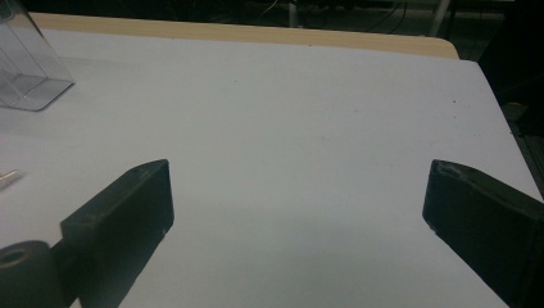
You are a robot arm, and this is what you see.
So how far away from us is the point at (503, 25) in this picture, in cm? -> about 92.8 cm
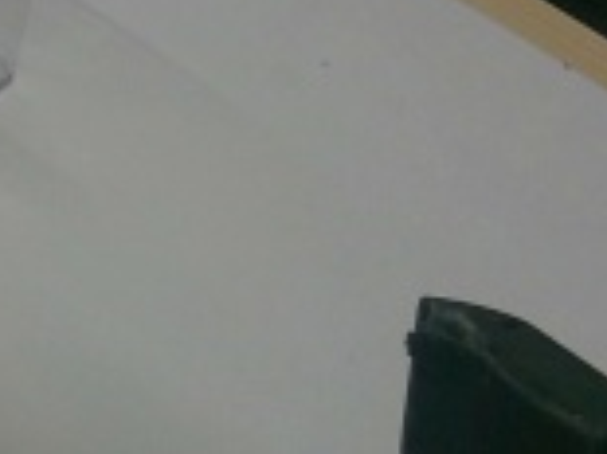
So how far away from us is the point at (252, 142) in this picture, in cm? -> about 27.6 cm
